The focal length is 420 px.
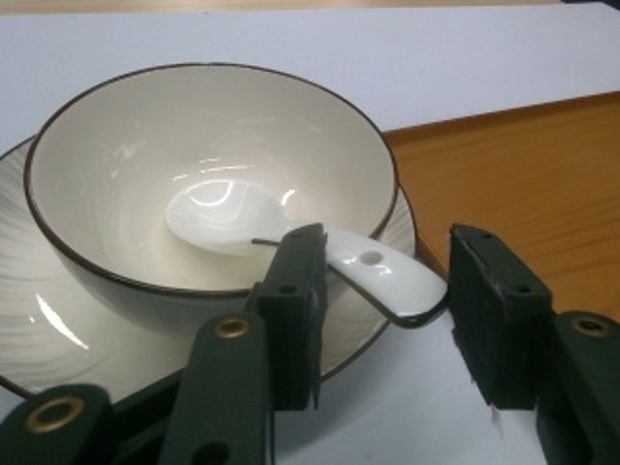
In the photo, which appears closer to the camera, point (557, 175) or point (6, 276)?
point (6, 276)

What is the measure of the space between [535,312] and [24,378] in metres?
0.144

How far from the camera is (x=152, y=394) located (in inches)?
2.46

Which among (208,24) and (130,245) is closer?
(130,245)

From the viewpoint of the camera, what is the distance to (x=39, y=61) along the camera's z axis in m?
0.310

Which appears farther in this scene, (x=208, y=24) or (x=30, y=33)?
(x=208, y=24)

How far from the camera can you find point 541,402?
0.070 metres

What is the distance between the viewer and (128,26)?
1.196 feet

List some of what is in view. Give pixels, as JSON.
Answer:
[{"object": "spoon", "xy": [363, 266]}]

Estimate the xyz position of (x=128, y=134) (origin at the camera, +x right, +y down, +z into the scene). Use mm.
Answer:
(-72, -39, 174)

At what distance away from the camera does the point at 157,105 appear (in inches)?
7.06

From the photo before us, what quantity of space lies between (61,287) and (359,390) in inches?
4.84

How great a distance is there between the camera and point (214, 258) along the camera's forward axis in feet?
0.584

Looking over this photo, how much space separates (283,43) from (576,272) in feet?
0.976

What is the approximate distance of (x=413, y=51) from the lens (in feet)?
1.300

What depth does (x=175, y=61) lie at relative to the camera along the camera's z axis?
332mm

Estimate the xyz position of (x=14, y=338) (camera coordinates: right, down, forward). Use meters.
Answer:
(-0.097, 0.035, 0.147)
